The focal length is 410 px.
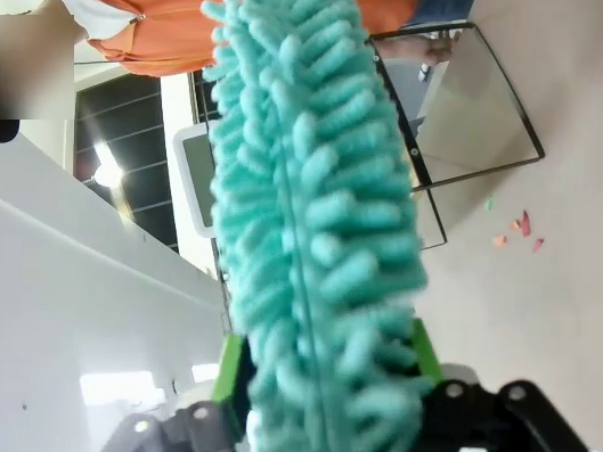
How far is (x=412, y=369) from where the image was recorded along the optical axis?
10.3 cm

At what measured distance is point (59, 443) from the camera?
1.65m

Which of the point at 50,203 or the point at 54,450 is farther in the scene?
the point at 50,203

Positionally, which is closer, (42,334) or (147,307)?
(42,334)

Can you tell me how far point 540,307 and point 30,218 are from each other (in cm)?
243.9

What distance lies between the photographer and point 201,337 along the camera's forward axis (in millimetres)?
4450

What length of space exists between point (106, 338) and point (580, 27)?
9.581 ft

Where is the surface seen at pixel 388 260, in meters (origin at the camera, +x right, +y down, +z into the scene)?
(0.024, 0.010, 0.112)

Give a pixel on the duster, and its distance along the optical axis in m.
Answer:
(314, 223), 0.110 m

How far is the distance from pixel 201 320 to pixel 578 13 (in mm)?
4803

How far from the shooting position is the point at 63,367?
1.95 meters

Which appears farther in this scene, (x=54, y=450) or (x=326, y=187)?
(x=54, y=450)

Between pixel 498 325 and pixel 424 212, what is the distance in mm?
331

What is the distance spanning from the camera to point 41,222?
2112mm

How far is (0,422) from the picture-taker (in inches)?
51.71

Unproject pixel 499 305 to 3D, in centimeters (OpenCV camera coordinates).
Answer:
(32.4, 13.2, 60.8)

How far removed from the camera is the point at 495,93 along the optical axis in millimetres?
470

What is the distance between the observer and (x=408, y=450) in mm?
83
